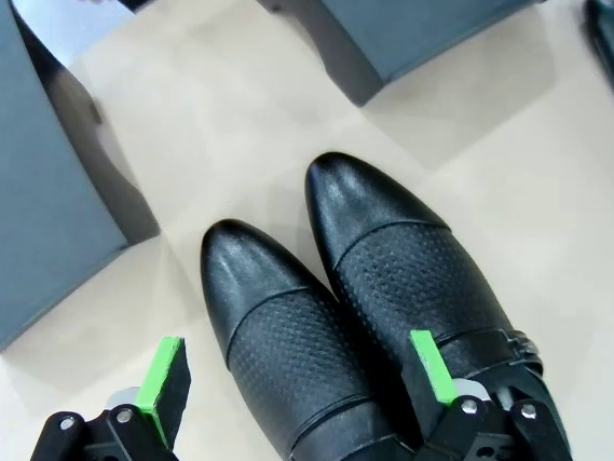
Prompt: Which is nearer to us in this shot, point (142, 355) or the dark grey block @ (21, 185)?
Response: dark grey block @ (21, 185)

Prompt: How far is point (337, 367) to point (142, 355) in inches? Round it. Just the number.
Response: 6

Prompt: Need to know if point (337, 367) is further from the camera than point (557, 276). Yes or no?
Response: no

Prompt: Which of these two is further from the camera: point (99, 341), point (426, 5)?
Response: point (99, 341)

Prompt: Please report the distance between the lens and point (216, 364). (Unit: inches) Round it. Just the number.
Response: 10

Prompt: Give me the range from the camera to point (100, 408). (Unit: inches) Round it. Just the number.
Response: 10

